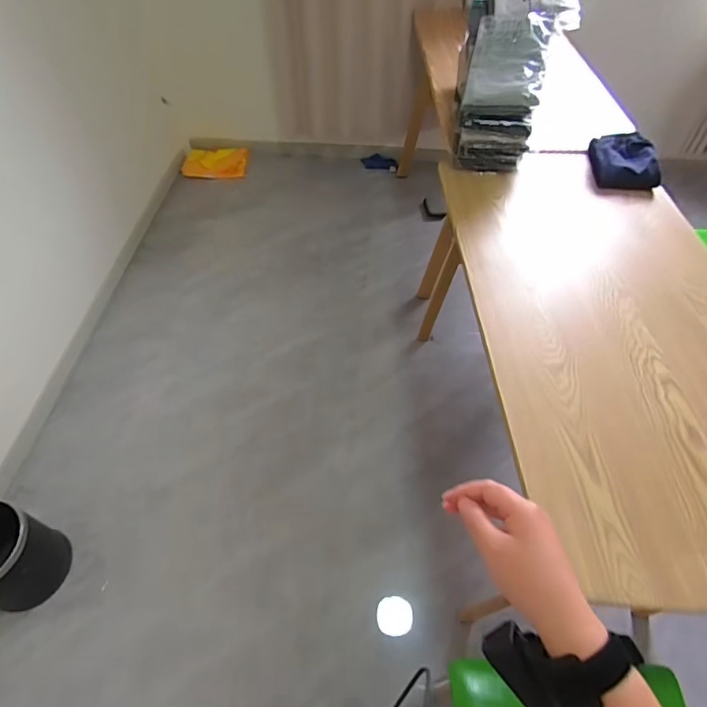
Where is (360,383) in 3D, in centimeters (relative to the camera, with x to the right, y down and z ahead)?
(2.4, 10.8, 163.6)

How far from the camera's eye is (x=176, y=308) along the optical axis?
1.86 m

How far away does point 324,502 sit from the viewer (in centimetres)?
137.6

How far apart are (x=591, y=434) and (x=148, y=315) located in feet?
5.37

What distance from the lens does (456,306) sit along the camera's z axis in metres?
1.85

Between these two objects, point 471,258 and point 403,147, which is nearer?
point 471,258

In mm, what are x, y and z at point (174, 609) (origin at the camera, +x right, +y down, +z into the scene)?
(-502, 718, 1261)

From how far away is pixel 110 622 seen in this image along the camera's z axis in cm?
124.9

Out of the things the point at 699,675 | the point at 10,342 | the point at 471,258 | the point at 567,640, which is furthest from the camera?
the point at 10,342

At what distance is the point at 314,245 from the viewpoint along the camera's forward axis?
7.470 ft

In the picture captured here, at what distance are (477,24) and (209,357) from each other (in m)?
1.33

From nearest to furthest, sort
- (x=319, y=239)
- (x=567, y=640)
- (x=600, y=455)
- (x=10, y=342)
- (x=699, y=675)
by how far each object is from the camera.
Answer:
1. (x=567, y=640)
2. (x=600, y=455)
3. (x=699, y=675)
4. (x=10, y=342)
5. (x=319, y=239)

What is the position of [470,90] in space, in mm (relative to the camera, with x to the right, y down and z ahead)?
(294, -666, 1180)

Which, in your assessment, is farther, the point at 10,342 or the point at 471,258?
the point at 10,342

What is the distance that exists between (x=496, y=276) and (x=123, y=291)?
155.4 cm

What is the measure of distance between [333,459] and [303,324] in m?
0.62

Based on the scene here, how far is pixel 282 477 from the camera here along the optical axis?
4.748 ft

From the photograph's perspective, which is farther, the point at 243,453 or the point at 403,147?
the point at 403,147

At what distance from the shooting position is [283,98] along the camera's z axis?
2427 millimetres

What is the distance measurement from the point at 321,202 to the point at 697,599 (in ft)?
7.57

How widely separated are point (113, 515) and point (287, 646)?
0.67m

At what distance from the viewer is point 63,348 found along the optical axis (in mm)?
1710

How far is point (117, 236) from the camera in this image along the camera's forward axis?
2.19m
